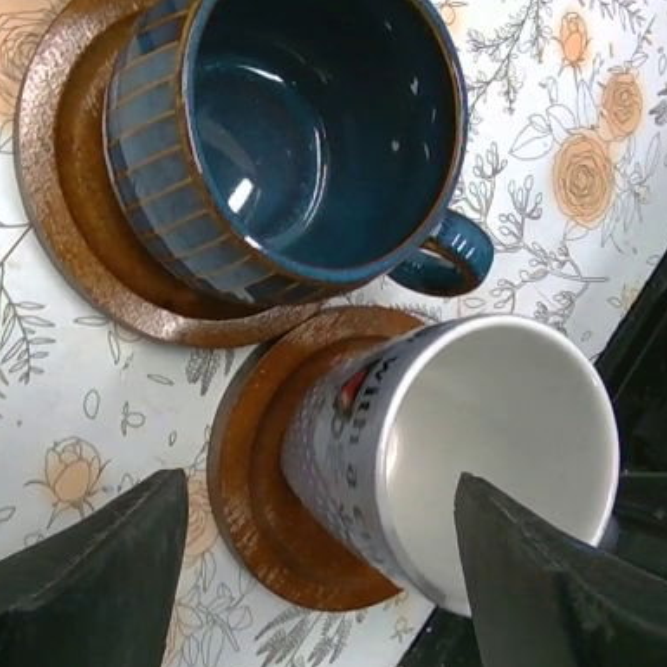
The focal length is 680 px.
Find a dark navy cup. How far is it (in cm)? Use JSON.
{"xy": [284, 122], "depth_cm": 20.4}
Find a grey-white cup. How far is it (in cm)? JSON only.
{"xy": [492, 399], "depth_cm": 18.7}
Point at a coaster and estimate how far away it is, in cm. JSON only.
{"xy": [85, 234], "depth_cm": 18.6}
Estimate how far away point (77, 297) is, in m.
0.196
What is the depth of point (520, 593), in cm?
10.2
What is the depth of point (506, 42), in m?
0.263
